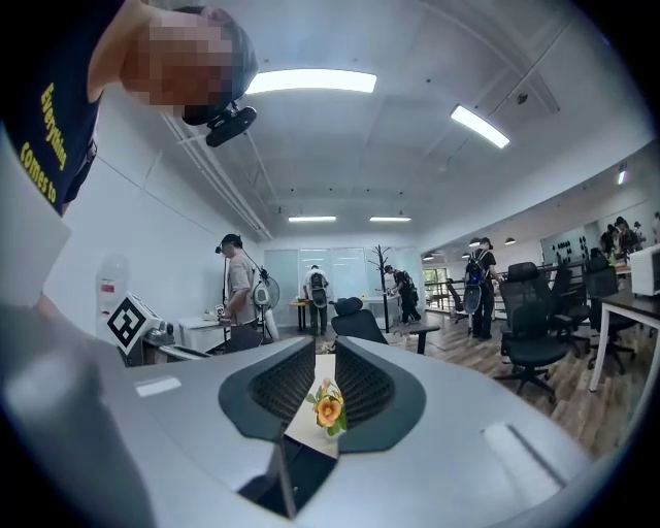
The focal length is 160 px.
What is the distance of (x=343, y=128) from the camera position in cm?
223.1

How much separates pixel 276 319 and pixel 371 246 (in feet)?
12.452

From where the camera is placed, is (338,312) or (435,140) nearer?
(338,312)

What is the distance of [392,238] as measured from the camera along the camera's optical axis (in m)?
5.183

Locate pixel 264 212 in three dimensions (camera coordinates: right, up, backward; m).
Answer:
(-1.999, 1.502, -4.535)

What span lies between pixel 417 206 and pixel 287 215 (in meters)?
4.410

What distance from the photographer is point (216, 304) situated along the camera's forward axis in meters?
2.475

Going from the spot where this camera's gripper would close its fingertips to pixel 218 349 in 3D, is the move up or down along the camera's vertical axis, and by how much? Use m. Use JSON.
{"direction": "down", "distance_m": 1.550}

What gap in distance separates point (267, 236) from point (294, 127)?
3169 mm

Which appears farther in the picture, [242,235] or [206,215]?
[242,235]

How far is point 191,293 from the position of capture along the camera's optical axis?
1899mm

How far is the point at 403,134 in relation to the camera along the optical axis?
7.476 ft

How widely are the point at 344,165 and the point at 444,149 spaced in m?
2.247

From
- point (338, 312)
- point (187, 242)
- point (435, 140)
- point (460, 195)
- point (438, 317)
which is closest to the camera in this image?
point (338, 312)

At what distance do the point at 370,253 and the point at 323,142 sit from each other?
11.540ft

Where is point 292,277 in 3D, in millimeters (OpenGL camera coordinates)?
(-1129, -518, -4733)

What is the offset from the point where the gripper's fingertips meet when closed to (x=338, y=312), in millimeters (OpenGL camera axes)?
(87, -368, -1120)

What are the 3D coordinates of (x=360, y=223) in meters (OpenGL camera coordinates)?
(1.079, 1.299, -5.185)

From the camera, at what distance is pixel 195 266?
2.064 m

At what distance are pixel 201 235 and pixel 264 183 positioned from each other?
6.661ft

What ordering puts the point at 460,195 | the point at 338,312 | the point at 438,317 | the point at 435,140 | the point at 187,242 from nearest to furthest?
the point at 338,312 → the point at 187,242 → the point at 435,140 → the point at 460,195 → the point at 438,317

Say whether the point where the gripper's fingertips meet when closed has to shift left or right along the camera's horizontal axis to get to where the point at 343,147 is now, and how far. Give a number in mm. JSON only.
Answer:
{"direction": "right", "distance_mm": 306}

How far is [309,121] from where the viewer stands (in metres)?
2.061

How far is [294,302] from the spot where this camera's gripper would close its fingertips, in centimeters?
434.6

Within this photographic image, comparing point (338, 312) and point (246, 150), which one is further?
point (246, 150)

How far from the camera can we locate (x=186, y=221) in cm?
186.7

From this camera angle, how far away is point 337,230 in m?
5.090
